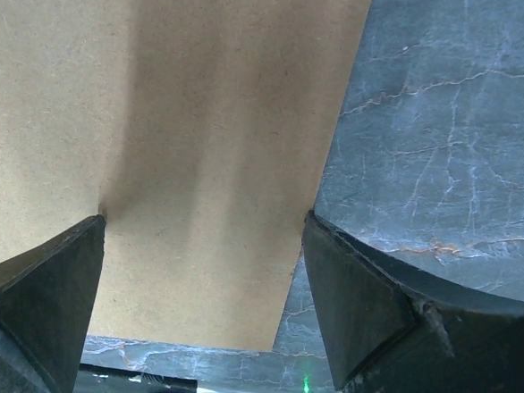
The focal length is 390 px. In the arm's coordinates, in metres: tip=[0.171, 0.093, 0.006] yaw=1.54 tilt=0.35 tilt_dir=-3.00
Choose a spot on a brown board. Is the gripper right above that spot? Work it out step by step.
Brown board: pixel (59, 91)
Going straight down, the gripper lands at: (202, 218)
Gap right in the image ≈ -0.047 m
Gap up in the image ≈ 0.051 m
Image right, in the arm's axes = (cos(yaw), sin(yaw)) = (cos(1.54), sin(1.54)) = (0.031, 1.000)
Image up, in the arm's axes = (-sin(yaw), cos(yaw)) = (-1.000, 0.031)
Move = gap right × image right + gap up × image up = -0.047 × (0.031, 1.000) + 0.051 × (-1.000, 0.031) = (-0.052, -0.045) m
Target = tip + move = (0.171, 0.093) + (-0.052, -0.045) = (0.119, 0.048) m
Distance to move = √((-0.052)² + (-0.045)²) = 0.069 m
Lined up (within 0.02 m)? 0.069 ≥ 0.02, so no
